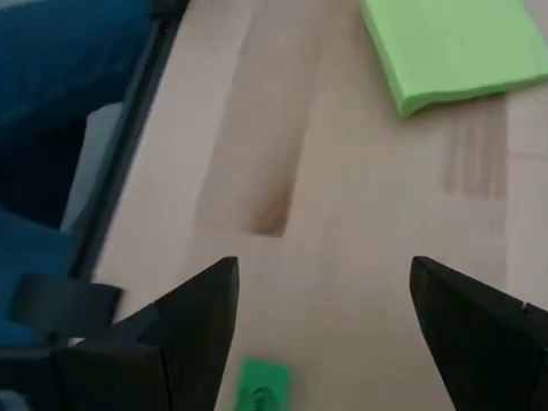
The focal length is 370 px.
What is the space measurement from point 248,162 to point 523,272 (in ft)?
0.432

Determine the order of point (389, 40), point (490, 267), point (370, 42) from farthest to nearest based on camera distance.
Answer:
point (370, 42) → point (389, 40) → point (490, 267)

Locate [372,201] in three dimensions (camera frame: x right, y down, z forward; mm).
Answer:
(45, -2, 168)

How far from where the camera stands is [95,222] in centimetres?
19.8

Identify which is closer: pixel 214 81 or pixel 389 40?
pixel 389 40

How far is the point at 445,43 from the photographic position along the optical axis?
17.1cm

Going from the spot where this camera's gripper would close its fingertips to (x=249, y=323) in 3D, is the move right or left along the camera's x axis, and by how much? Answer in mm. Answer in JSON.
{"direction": "left", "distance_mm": 25}

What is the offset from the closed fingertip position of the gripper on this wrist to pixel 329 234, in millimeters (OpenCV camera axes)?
(11, -6, 59)

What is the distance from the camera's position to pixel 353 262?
16.1cm

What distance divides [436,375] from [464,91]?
4.80 inches

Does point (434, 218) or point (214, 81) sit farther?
point (214, 81)

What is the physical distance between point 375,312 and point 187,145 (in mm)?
126

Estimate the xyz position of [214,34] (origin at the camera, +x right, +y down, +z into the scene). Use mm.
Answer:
(-36, -102, 223)

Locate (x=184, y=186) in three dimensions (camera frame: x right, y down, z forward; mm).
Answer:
(-46, -10, 193)

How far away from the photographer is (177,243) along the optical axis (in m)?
0.183

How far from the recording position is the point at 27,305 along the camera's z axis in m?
0.181

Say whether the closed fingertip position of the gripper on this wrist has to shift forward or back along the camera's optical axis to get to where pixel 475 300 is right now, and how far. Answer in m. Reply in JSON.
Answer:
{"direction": "back", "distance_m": 0.035}

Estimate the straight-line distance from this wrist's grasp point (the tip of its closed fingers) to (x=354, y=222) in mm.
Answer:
64

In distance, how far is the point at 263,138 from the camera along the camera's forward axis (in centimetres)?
19.2

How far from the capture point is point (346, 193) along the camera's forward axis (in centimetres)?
17.2

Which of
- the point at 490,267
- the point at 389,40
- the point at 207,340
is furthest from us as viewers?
the point at 389,40

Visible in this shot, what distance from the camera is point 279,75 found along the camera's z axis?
20.2cm

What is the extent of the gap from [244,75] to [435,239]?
0.132 metres

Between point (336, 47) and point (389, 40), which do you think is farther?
point (336, 47)

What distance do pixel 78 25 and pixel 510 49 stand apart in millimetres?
298

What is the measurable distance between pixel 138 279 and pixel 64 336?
41mm

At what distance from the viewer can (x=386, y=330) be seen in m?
0.149
